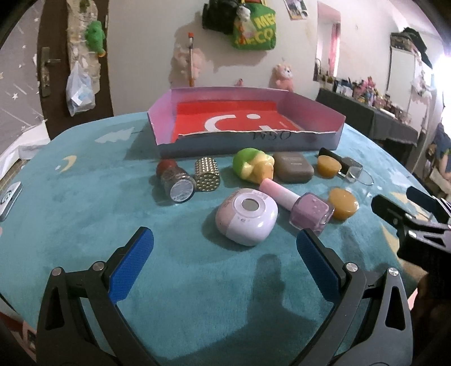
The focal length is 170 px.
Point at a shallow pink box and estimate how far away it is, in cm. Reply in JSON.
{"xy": [313, 138], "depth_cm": 24.3}
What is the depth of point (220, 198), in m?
0.173
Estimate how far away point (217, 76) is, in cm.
116.4
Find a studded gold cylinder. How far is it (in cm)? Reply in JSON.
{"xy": [207, 174], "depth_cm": 17.1}
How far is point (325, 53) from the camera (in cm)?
107.8
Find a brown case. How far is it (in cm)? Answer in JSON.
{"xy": [293, 167], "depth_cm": 19.2}
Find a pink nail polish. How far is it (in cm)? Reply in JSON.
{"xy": [301, 208], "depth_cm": 13.8}
